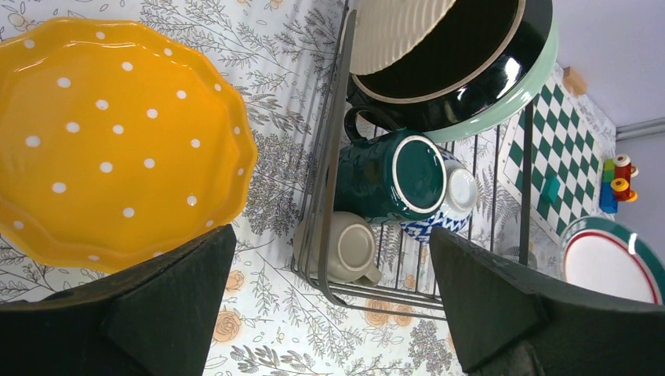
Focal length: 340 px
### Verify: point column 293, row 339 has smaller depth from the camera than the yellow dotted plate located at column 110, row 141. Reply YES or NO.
NO.

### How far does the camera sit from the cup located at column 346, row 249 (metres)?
From the lens, the cup located at column 346, row 249 is about 0.282 metres away.

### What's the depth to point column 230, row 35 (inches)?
The camera sees point column 230, row 35 at a depth of 13.1 inches.

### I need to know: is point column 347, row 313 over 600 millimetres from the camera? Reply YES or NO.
NO.

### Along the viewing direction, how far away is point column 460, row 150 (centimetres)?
Point column 460, row 150 appears at a camera distance of 50.4 centimetres.

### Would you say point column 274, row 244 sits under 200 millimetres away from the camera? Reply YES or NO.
NO.

